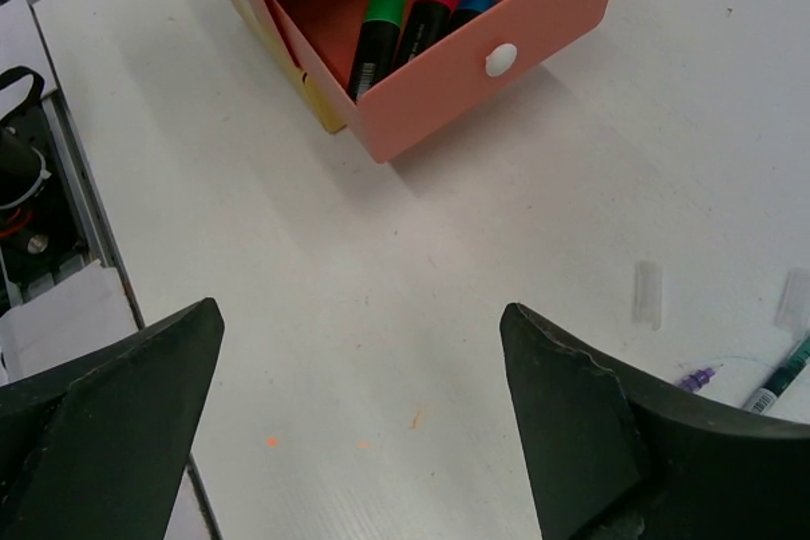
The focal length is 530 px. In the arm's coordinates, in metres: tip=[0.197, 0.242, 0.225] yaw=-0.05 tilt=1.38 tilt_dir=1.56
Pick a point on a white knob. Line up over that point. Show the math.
White knob: pixel (502, 58)
Going straight down, the gripper lands at: (432, 435)
Error right in the picture ≈ 0.061 m
Error up in the picture ≈ 0.189 m
Picture right, in the arm's axes = (cos(yaw), sin(yaw)) = (cos(-0.05), sin(-0.05)) = (0.999, -0.050)
Picture up, in the arm's axes = (-sin(yaw), cos(yaw)) = (0.050, 0.999)
Move = error right * picture right + error up * picture up = 0.061 * (0.999, -0.050) + 0.189 * (0.050, 0.999) = (0.070, 0.186) m
Goal = tip + move = (0.197, 0.242) + (0.070, 0.186) = (0.267, 0.428) m
Length of the move = sqrt(0.070^2 + 0.186^2) = 0.199 m
Lined up to begin with (within 0.02 m)? 0.199 >= 0.02, so no
